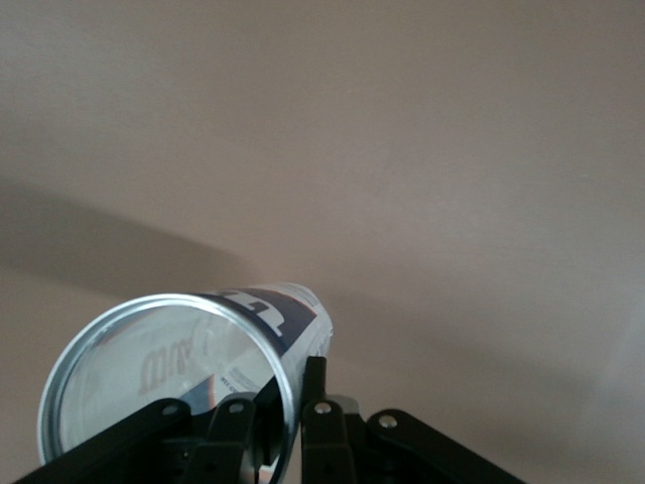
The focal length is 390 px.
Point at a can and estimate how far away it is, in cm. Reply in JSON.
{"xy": [196, 348], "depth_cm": 21.6}
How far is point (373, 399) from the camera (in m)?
0.479
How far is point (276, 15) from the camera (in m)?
0.373
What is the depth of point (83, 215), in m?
0.374
